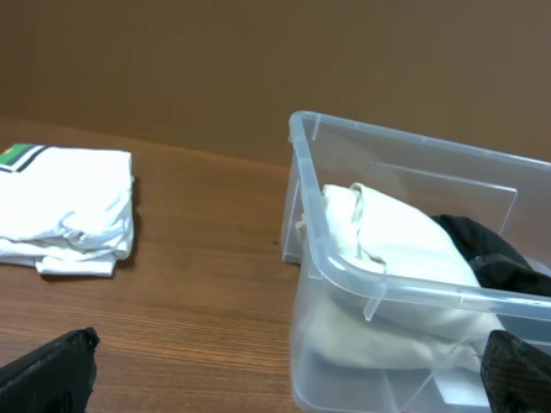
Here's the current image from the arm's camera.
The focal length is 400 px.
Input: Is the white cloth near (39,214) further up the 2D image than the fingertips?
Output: Yes.
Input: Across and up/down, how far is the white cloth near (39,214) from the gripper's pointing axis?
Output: Left 8.7 inches and down 3.4 inches.
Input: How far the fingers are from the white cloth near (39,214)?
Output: Around 13.3 inches.
